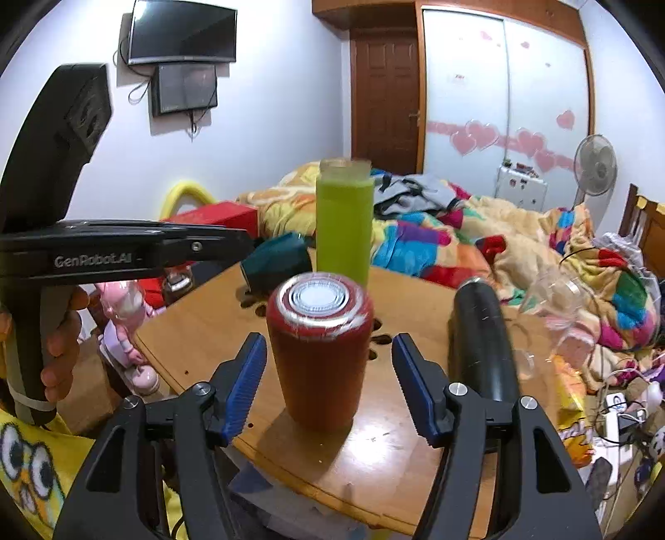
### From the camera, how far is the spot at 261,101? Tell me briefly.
It's about 1.53 m away.

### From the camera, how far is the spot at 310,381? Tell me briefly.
It's about 0.14 m away.

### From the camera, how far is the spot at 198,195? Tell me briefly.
It's about 1.32 m away.

